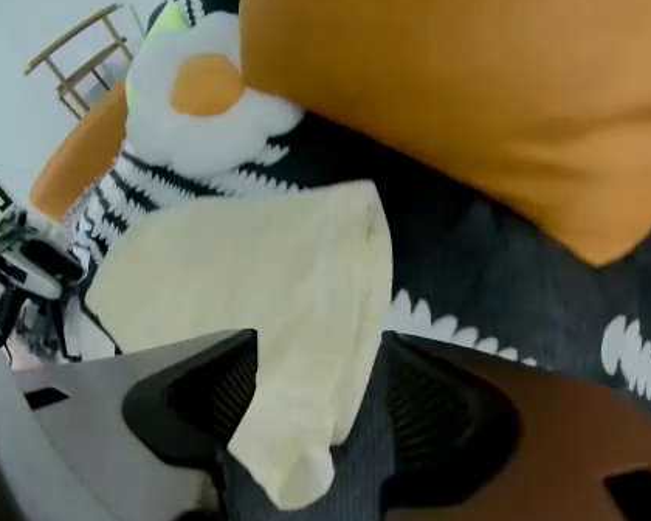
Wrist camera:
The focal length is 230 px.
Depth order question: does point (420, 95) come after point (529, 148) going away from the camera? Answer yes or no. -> yes
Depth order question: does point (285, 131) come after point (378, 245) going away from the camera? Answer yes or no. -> yes
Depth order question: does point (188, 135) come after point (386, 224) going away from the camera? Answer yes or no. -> yes
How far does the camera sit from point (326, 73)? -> Its depth is about 7.1 in.
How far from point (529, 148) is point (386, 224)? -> Approximately 5.4 in.
